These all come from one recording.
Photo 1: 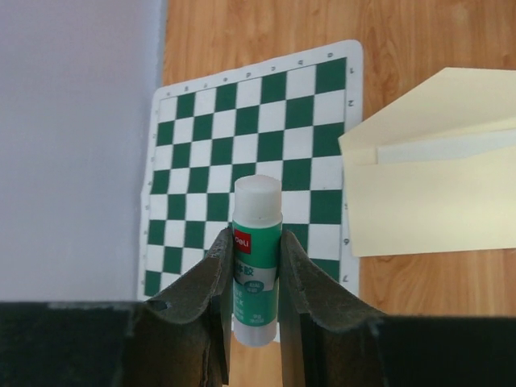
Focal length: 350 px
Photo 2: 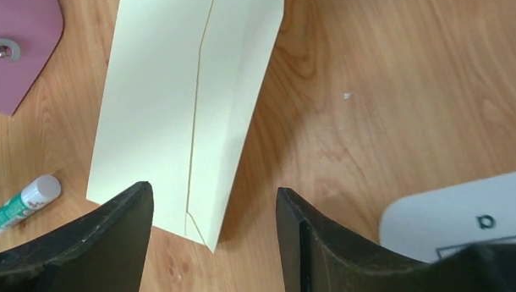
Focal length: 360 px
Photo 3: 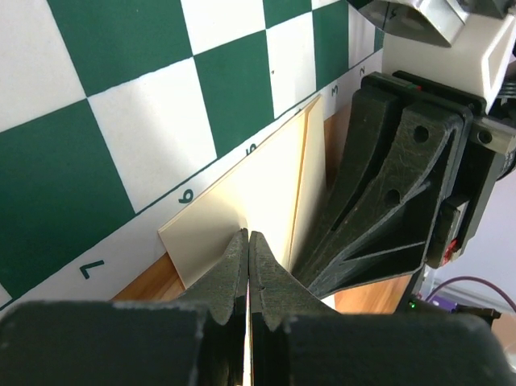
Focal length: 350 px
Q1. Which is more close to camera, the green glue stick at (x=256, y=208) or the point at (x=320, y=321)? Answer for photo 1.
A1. The point at (x=320, y=321).

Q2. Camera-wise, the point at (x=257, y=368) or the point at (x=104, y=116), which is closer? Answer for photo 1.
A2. The point at (x=257, y=368).

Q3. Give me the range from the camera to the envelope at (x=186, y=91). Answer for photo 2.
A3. ~8.5 inches.

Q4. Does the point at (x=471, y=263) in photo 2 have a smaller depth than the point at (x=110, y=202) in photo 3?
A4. Yes.

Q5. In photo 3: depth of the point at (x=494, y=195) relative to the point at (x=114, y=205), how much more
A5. ~24.3 inches.

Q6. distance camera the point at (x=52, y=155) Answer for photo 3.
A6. ~3.2 inches.

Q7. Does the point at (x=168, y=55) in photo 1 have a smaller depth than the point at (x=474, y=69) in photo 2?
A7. No.

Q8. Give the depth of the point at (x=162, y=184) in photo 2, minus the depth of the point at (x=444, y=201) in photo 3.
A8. 1.5 inches.

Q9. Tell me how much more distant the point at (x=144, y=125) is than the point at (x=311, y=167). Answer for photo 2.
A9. ~2.2 inches.

